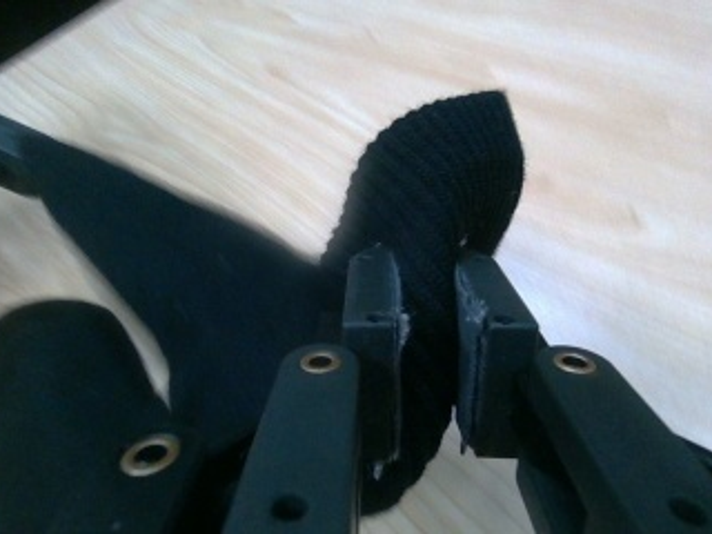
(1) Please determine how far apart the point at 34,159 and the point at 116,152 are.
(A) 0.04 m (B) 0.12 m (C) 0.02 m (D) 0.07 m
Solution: B
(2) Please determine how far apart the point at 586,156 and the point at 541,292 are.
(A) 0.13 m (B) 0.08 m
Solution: B
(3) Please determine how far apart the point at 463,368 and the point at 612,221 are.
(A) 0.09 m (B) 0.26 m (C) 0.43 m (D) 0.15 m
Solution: D
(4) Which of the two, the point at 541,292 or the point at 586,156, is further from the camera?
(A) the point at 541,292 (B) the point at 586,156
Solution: B
